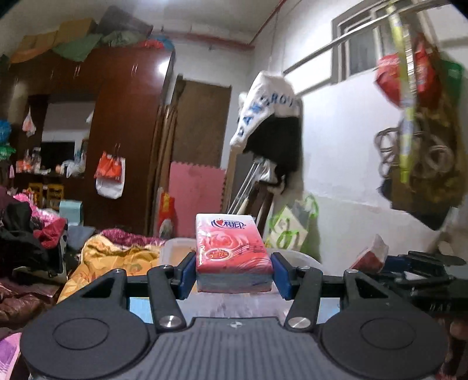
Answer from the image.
Q1. Is the width of the pink tissue pack at (232, 253) smaller than 3 inches?
A1. Yep

Q2. For the pink tissue pack at (232, 253) to reach the white bin at (175, 248), which depth direction relative to the camera is needed: farther or closer?
A2. Farther

